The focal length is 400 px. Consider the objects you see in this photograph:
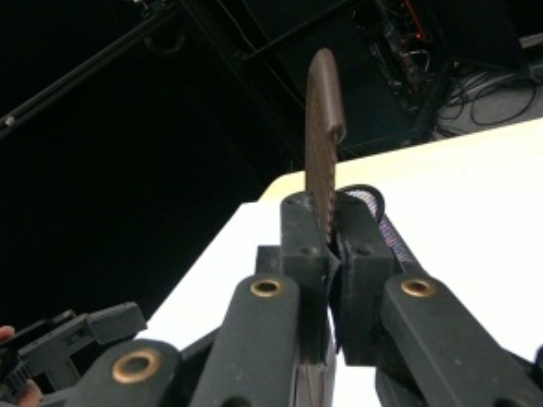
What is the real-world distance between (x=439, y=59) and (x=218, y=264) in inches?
70.66

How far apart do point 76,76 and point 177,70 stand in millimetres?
370

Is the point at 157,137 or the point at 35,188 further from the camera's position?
the point at 157,137

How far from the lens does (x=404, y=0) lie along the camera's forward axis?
179.2 centimetres

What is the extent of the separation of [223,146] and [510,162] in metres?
1.289

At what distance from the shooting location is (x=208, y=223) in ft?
4.939

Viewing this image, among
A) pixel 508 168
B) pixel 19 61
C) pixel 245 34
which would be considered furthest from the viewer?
pixel 245 34

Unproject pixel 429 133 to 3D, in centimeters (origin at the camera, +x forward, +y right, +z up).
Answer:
(170.9, 69.0, 30.4)

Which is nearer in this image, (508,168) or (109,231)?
(508,168)

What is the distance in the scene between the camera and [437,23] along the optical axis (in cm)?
182.1

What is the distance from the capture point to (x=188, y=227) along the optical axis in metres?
1.447

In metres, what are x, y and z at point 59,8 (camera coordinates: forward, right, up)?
(1.186, -0.621, 0.574)

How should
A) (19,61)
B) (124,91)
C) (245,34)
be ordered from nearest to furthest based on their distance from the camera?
1. (19,61)
2. (124,91)
3. (245,34)

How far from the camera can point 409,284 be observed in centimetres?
7.4

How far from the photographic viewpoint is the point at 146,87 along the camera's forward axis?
53.50 inches

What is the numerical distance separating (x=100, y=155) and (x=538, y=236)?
3.962 feet

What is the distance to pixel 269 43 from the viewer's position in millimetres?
1352

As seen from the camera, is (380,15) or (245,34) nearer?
(245,34)

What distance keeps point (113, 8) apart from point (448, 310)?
1.488 meters

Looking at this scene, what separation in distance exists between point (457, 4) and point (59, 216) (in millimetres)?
1693

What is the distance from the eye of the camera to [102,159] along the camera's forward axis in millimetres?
1248

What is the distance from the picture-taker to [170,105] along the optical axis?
141.9 cm

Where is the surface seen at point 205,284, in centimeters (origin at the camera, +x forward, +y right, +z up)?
(56.3, -9.2, -11.3)
